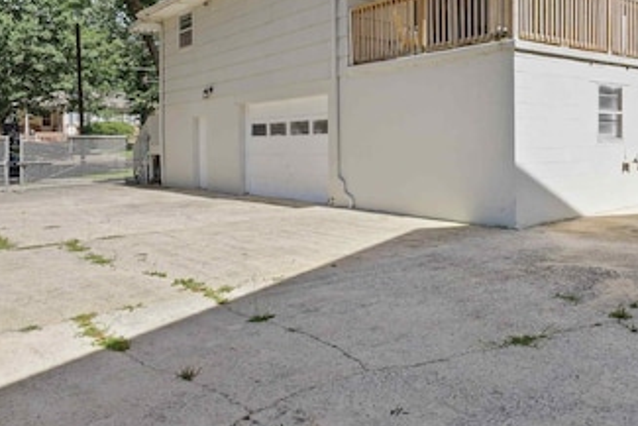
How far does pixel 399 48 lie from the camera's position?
8.84m

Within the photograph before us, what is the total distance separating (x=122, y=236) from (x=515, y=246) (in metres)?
5.05

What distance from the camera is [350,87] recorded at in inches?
379

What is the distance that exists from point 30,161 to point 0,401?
50.1 feet

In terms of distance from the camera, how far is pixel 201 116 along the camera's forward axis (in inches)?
581

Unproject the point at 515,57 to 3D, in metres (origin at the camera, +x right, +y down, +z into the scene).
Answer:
(2.50, -1.97, 6.89)

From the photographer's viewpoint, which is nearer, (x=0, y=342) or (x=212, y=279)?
(x=0, y=342)

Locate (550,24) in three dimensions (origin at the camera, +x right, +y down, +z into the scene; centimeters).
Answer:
(318, -258, 735)

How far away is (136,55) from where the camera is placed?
109 feet

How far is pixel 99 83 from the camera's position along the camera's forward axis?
101ft

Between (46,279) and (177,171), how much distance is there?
414 inches

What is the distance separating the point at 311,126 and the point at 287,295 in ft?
22.1

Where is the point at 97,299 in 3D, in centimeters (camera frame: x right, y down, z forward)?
(-177, 67, 500)

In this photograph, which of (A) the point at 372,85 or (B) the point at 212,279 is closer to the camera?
(B) the point at 212,279

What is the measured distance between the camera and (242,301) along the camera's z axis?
15.5 ft

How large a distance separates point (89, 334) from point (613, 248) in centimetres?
499

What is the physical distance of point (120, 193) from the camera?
1461 cm

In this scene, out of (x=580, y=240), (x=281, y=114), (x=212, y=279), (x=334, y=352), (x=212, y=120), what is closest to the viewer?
(x=334, y=352)

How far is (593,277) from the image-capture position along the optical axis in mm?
4793

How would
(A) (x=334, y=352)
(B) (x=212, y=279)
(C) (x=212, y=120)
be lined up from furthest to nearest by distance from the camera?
(C) (x=212, y=120), (B) (x=212, y=279), (A) (x=334, y=352)

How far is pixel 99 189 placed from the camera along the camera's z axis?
1593 cm

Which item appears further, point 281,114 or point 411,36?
point 281,114

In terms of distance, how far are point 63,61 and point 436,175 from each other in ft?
81.5
